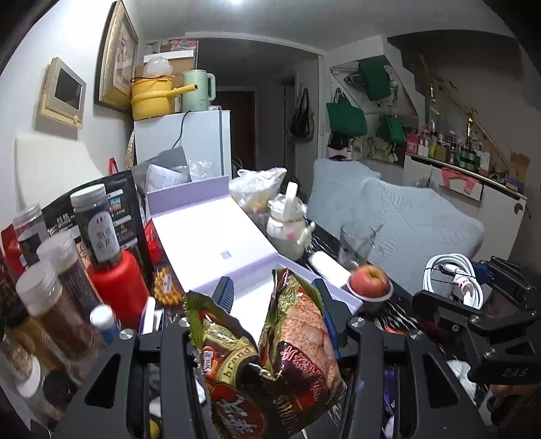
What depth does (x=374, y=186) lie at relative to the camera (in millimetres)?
606

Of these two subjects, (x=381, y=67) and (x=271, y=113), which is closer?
(x=381, y=67)

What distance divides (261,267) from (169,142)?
0.823 metres

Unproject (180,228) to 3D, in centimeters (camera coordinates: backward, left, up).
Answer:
(-42.6, 19.6, -0.1)

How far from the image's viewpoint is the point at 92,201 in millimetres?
194

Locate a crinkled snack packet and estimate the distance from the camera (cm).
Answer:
(270,354), 6.2 cm

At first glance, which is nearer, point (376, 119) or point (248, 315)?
point (248, 315)

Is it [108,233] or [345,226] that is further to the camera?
[345,226]

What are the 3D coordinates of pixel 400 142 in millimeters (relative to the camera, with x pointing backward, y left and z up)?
(-2007, -1598, 1052)

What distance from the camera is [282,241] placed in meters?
0.484

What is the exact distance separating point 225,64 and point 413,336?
2919mm

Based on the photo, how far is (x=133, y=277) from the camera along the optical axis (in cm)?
26.2

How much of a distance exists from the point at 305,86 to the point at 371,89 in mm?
762

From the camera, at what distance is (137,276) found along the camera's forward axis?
271 mm

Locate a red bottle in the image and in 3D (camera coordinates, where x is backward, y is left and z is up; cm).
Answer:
[116,286], at (-22.9, 21.8, -8.3)

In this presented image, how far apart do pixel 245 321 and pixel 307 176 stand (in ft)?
7.302

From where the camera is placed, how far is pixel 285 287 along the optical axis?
0.283 feet

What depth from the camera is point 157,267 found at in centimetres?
40.1

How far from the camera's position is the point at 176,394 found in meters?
0.041
